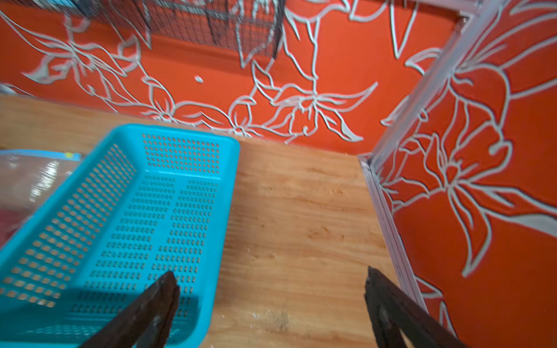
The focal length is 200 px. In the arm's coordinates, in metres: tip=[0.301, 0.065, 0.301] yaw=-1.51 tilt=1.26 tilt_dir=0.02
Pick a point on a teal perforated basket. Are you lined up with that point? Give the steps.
Teal perforated basket: pixel (134, 220)
Going straight down, the gripper lands at: (247, 347)
Error right in the picture ≈ -0.239 m
Error up in the picture ≈ 0.180 m
Picture right, in the arm's axes = (cos(yaw), sin(yaw)) = (cos(-1.51), sin(-1.51)) = (0.061, -0.998)
Picture up, in the arm's axes = (-sin(yaw), cos(yaw)) = (0.998, 0.061)
Move = error right × picture right + error up × picture up = -0.239 × (0.061, -0.998) + 0.180 × (0.998, 0.061) = (0.165, 0.250) m
Target = tip + move = (0.301, 0.065) + (0.165, 0.250) = (0.466, 0.315) m
Length of the move = √(0.165² + 0.250²) = 0.300 m
Lined up (within 0.02 m)? 0.300 ≥ 0.02, so no
